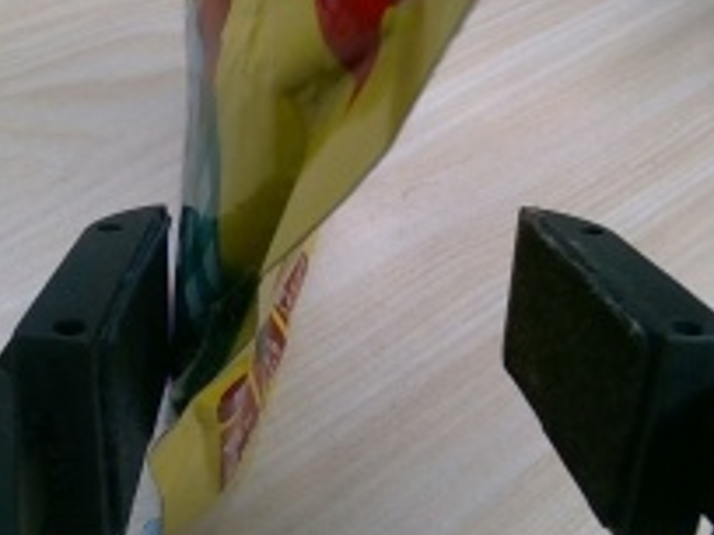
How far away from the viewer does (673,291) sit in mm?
87

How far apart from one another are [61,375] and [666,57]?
251mm

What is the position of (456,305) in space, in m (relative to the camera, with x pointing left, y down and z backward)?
(-0.024, 0.009, -0.189)

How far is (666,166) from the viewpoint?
9.28 inches

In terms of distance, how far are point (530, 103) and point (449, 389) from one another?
0.349 feet

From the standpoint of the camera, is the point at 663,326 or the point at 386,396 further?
the point at 386,396

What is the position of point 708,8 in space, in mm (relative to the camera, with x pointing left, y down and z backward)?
(-129, -96, -293)

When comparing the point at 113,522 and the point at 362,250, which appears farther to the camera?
the point at 362,250

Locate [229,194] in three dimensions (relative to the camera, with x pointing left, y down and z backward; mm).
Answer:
(14, -8, -84)

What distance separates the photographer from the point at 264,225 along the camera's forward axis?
8.3 centimetres

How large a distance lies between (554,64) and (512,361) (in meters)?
0.17

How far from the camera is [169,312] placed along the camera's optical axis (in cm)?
10.0

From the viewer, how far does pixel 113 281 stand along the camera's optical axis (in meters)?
0.08

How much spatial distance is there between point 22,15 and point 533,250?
7.04 inches

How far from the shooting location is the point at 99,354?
7.4 cm

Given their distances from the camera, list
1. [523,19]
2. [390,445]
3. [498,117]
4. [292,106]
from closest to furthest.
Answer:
[292,106]
[390,445]
[498,117]
[523,19]

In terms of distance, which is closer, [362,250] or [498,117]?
[362,250]

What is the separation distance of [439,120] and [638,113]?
0.224 feet

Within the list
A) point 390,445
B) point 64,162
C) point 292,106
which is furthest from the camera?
point 64,162

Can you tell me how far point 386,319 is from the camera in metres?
0.18

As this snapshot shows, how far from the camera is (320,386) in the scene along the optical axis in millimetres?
168

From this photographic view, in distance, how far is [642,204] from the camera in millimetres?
223

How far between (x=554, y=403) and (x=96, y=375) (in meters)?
0.06
